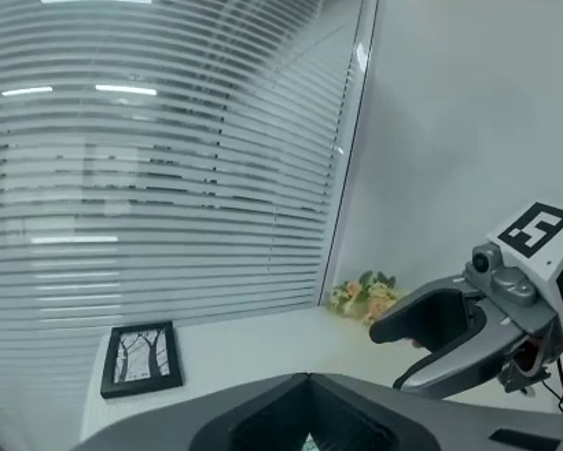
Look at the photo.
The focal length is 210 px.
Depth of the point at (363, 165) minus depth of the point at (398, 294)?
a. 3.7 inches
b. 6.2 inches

a. 3.7 inches

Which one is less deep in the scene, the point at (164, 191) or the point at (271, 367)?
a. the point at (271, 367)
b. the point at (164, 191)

a. the point at (271, 367)

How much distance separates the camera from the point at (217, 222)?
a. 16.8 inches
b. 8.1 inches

a. 16.8 inches

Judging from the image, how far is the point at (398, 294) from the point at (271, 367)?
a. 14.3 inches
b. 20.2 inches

a. 14.3 inches

